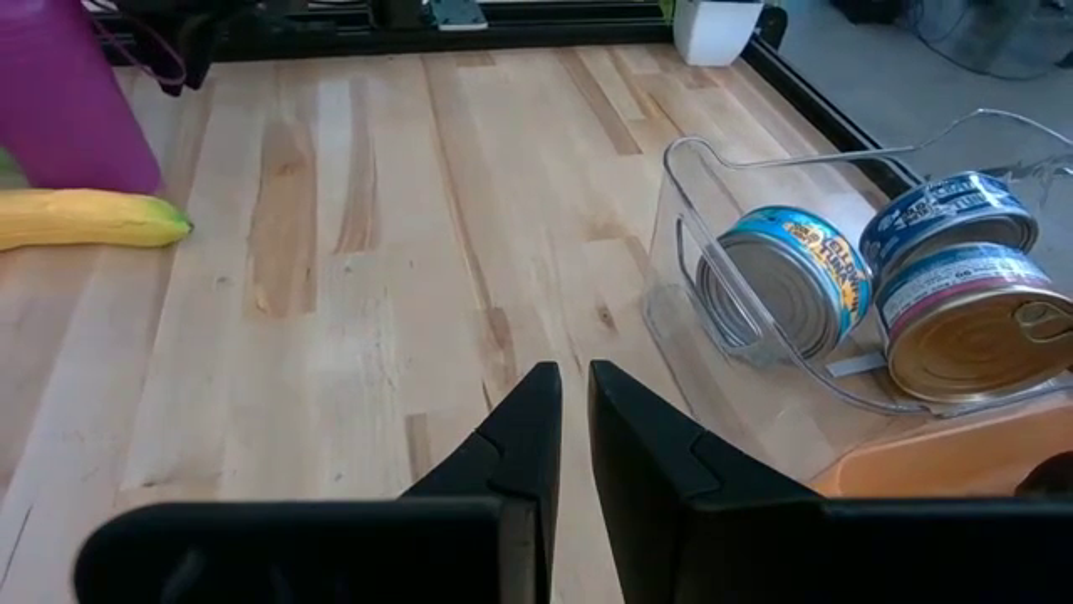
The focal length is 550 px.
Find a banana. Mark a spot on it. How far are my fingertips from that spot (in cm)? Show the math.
Where the fingertips would meet: pixel (586, 391), depth: about 10.9 cm
Banana: pixel (61, 217), depth: about 32.7 cm
Forward = object depth - fingertip depth = 32.7 - 10.9 = 21.8 cm
Right of the fingertips: about -29.7 cm
Down from the fingertips: about -6.7 cm
Straight-line distance = sqrt(forward^2 + right^2 + down^2) = sqrt(21.8^2 + (-29.7)^2 + (-6.7)^2) = 37.4 cm
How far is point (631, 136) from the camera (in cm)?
47.9
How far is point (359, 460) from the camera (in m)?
0.267
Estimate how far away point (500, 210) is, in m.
0.398
